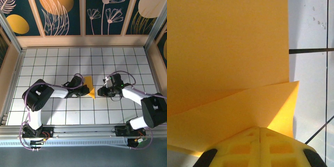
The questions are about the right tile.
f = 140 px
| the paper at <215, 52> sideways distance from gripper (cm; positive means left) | 2.2 |
